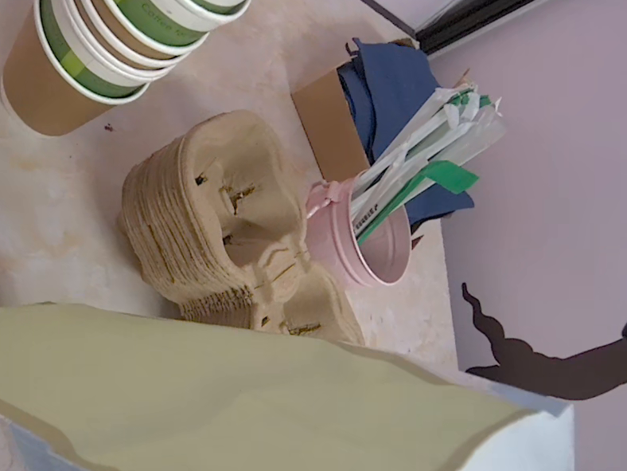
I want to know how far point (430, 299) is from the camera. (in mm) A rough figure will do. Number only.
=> 800
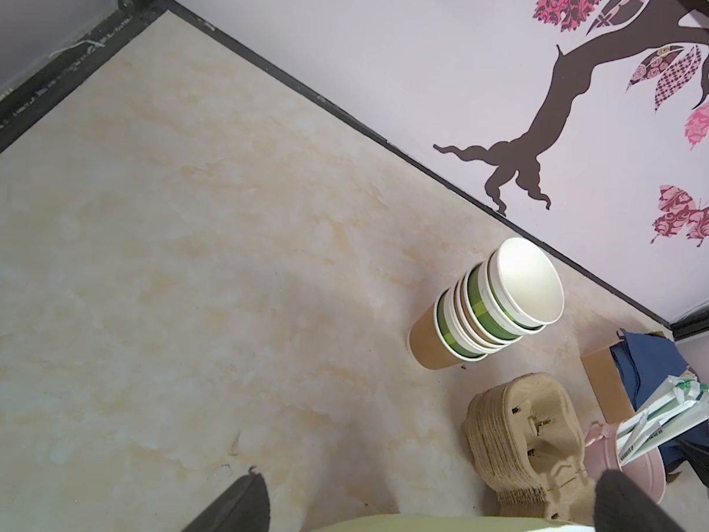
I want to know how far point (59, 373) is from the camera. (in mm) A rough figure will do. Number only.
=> 373
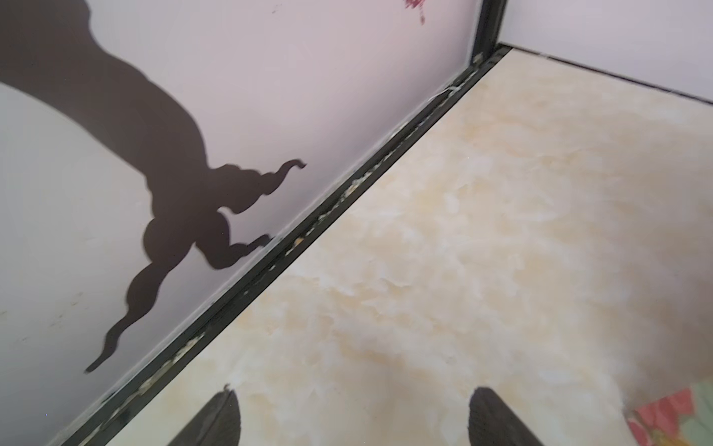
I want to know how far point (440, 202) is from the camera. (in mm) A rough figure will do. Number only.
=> 340
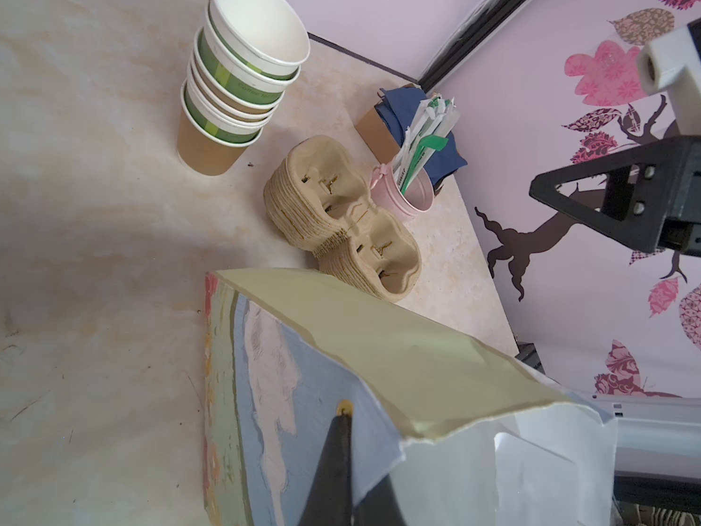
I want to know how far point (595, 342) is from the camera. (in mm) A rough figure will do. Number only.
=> 701
